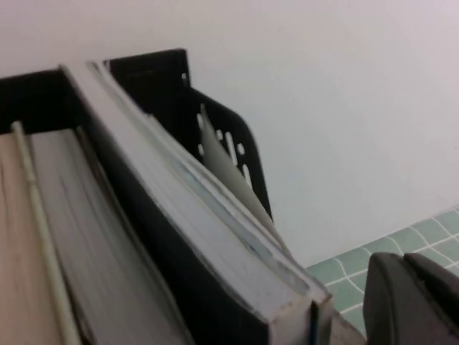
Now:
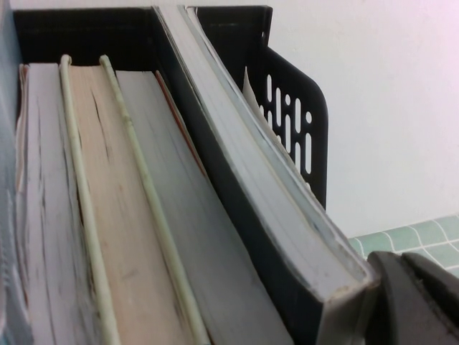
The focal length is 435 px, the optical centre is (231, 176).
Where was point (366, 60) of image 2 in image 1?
[301, 81]
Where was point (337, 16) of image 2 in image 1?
[262, 44]
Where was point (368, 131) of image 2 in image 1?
[320, 149]
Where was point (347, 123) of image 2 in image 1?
[297, 145]
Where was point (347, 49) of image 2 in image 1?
[280, 73]
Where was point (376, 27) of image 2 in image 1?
[304, 48]
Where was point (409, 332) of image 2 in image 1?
on the gripper
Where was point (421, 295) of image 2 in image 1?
on the gripper
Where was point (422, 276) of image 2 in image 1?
on the gripper
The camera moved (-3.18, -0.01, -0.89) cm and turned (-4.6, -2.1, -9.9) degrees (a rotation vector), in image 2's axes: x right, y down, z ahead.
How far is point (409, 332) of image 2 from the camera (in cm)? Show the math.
Same point in image 1: it moves with the camera, so can't triangulate
Depth ≈ 7.7 cm
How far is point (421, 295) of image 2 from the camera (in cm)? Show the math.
Same point in image 1: it moves with the camera, so can't triangulate
Depth ≈ 9.1 cm
